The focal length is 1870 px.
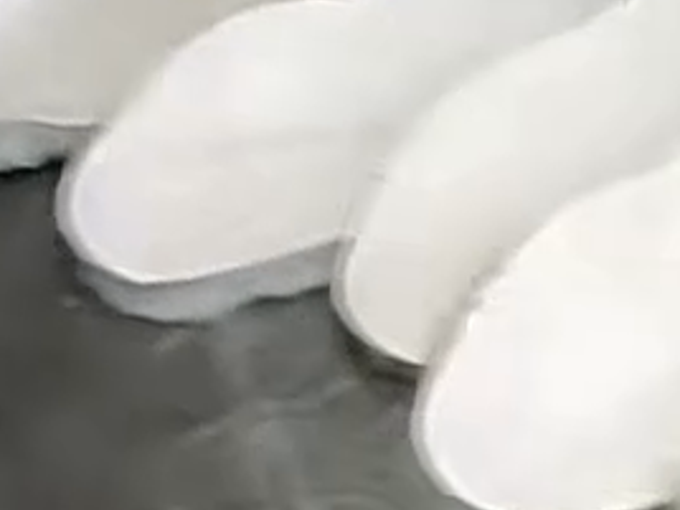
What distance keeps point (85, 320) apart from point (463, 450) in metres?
0.133

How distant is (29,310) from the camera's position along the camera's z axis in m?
0.583

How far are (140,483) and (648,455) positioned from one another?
0.468 feet

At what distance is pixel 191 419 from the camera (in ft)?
1.805

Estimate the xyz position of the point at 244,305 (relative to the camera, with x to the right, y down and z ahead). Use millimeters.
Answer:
(-29, 16, 575)

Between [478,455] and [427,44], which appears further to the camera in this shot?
[427,44]

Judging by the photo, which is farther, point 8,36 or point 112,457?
point 8,36

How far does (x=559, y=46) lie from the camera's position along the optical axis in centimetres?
60.2

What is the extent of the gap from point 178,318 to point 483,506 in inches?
4.66

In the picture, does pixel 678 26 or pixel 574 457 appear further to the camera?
pixel 678 26

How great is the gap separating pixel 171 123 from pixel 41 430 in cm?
10.7

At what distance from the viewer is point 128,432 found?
54.9 cm

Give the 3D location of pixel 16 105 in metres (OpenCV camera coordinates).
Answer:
(-0.107, -0.050, 0.618)

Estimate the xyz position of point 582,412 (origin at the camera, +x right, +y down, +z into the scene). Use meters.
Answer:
(0.067, 0.044, 0.526)

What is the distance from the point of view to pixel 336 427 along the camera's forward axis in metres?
0.543

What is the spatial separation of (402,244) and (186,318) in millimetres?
70

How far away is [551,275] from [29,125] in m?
0.184

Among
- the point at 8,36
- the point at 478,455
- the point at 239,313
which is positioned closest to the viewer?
the point at 478,455

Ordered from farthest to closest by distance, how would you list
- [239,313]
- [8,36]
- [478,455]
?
1. [8,36]
2. [239,313]
3. [478,455]

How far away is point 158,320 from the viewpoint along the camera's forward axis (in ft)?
1.886

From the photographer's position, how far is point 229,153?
58.7 cm

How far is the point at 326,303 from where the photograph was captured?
0.572 metres

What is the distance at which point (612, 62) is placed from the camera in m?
0.599
